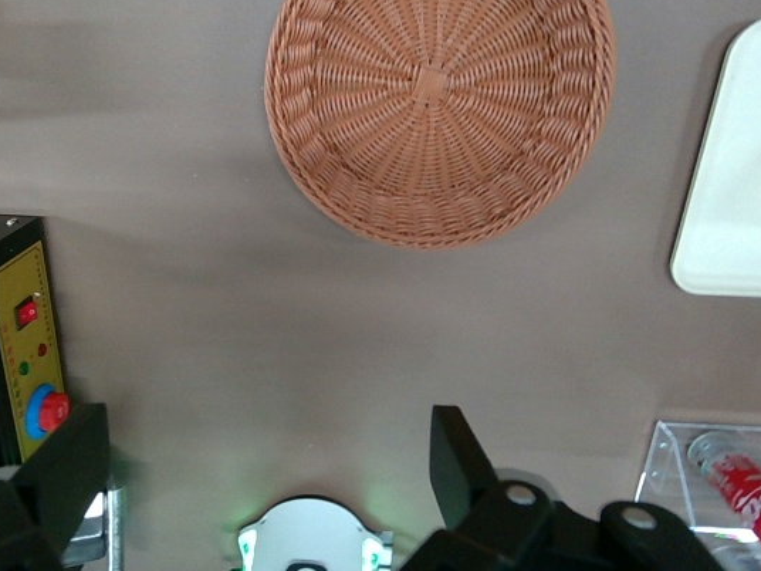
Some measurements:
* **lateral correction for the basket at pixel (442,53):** right
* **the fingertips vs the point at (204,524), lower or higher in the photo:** higher
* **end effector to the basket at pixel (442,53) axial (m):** 0.37
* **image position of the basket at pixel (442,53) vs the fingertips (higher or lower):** higher
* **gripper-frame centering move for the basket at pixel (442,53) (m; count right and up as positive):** [0.13, 0.16]
